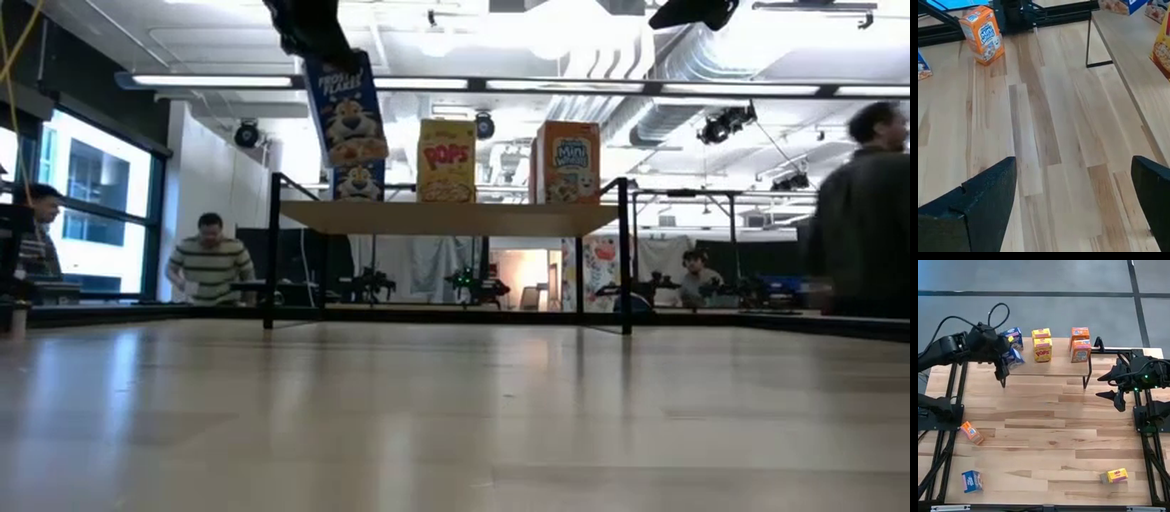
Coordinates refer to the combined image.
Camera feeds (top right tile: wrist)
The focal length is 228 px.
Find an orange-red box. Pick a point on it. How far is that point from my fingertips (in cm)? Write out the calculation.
Where the fingertips would meet: pixel (1076, 164), depth ≈ 10.9 cm
Orange-red box: pixel (980, 34), depth ≈ 54.1 cm
Forward = object depth - fingertip depth = 54.1 - 10.9 = 43.2 cm
Right of the fingertips ≈ -18.9 cm
Down from the fingertips ≈ -23.8 cm
Straight-line distance = √(forward² + right² + down²) = √(43.2² + (-18.9)² + (-23.8)²) = 52.8 cm
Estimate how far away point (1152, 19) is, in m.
0.434
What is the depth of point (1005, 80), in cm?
57.2
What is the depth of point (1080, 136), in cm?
47.1
